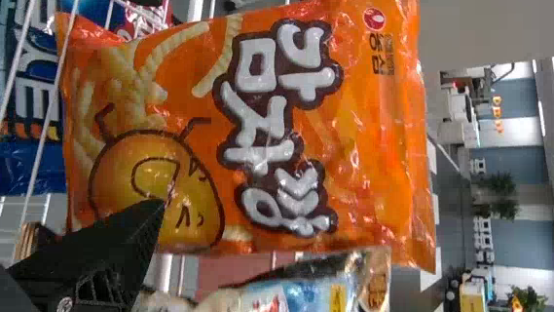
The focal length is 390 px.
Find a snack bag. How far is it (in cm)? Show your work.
Location: (274, 122)
Edge pixels: (65, 153), (425, 126)
Size in the image = √((425 − 65)² + (153 − 126)²) = 361 px
Real size ≈ 20.7 cm
Distance from the camera = focal length × real size / size in the image = 390 × 20.7 / 361 = 22.4 cm
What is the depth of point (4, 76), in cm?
25.7
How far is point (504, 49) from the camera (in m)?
1.784
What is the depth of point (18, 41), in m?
0.260
